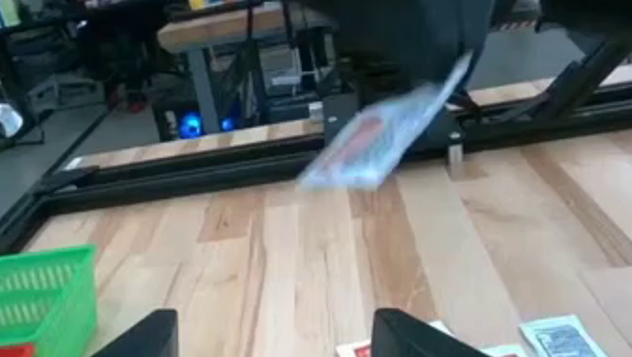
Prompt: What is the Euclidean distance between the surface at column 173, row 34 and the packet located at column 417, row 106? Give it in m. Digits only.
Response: 1.754

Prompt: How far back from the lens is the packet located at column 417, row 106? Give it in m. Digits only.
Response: 0.146

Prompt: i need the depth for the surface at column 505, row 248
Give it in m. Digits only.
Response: 0.431

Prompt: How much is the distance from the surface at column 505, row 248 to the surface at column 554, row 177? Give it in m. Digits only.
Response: 0.118

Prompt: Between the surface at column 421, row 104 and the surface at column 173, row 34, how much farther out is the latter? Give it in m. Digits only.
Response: 1.647

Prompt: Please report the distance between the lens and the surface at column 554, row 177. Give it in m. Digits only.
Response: 0.521

